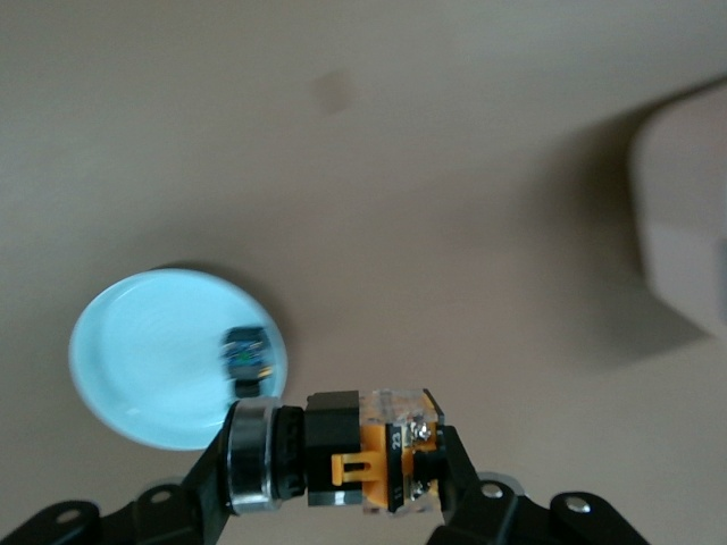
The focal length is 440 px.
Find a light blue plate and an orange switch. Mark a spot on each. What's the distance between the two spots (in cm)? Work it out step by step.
Light blue plate: pixel (153, 358), depth ≈ 40.8 cm
Orange switch: pixel (342, 460), depth ≈ 13.0 cm
Offset in the image plane ≈ 19.2 cm
Depth offset = 40.8 - 13.0 = 27.8 cm
Distance = √(offset in the image plane² + depth offset²) = √(19.2² + 27.8²) = 33.8 cm
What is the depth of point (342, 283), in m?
0.404
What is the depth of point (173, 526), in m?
0.095
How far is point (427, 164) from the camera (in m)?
0.375
